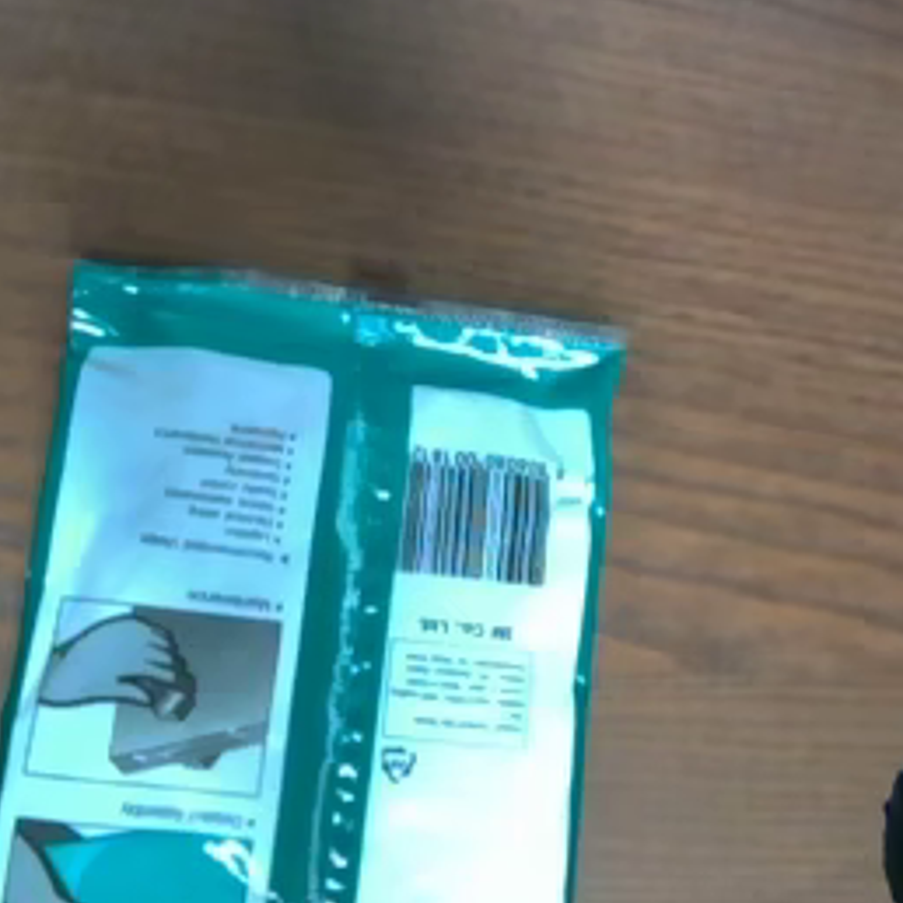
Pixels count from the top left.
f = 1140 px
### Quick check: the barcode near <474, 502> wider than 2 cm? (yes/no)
Yes.

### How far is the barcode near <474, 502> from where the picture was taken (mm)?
277 mm.

